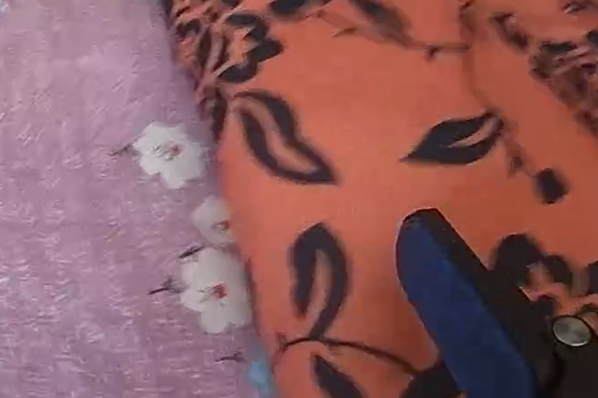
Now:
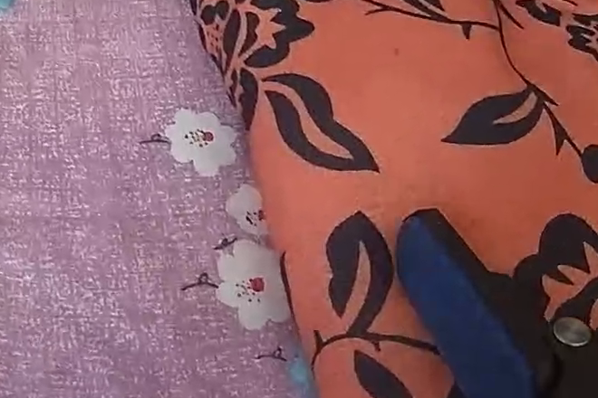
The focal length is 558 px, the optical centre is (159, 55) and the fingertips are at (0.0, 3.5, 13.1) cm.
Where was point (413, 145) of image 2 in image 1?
[375, 162]
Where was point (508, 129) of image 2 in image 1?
[466, 151]
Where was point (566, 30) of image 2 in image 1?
[530, 58]
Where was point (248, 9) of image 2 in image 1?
[221, 28]
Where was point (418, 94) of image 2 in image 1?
[381, 114]
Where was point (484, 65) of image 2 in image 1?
[446, 89]
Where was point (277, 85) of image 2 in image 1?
[247, 101]
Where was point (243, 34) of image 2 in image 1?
[215, 52]
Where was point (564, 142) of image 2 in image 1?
[519, 166]
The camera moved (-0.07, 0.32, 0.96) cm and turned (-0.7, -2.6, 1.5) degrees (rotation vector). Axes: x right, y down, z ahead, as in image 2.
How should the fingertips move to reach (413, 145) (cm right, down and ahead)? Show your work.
In image 1: (375, 162)
Lens distortion: too large to triangulate
Depth ≈ 11.9 cm
Right of the camera ≈ 5.9 cm
Down from the camera ≈ 2.1 cm
From the fingertips = (right, down, depth) - fingertips = (5.9, 2.1, 11.9) - (0.0, 3.5, 13.1) = (5.9, -1.4, -1.2) cm
Would the fingertips close on that exact spot? no
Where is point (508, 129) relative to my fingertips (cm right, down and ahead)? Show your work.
In image 1: (466, 151)
Lens distortion: too large to triangulate
Depth ≈ 11.6 cm
Right of the camera ≈ 8.5 cm
Down from the camera ≈ 1.8 cm
From the fingertips = (right, down, depth) - fingertips = (8.5, 1.8, 11.6) - (0.0, 3.5, 13.1) = (8.5, -1.7, -1.5) cm
Would the fingertips close on that exact spot? no
